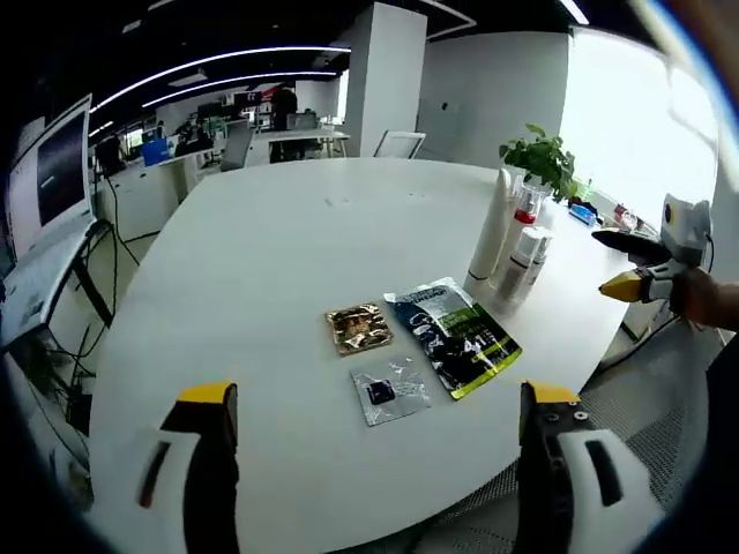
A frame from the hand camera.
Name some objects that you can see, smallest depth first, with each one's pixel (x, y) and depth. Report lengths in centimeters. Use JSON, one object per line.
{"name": "clear plastic packet", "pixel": [393, 389], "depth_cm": 21.5}
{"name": "clear plastic packet", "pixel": [465, 346], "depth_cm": 25.6}
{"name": "clear plastic packet", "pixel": [360, 328], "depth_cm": 27.2}
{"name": "white squeeze tube", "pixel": [485, 257], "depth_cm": 29.4}
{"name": "green potted plant", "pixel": [544, 158], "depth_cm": 70.4}
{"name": "white office chair", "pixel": [393, 143], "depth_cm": 118.0}
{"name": "white office chair", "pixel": [240, 135], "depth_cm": 156.5}
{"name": "computer monitor", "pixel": [204, 111], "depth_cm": 324.5}
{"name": "computer monitor", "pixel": [244, 99], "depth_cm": 330.7}
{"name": "computer monitor", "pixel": [231, 111], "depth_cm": 340.6}

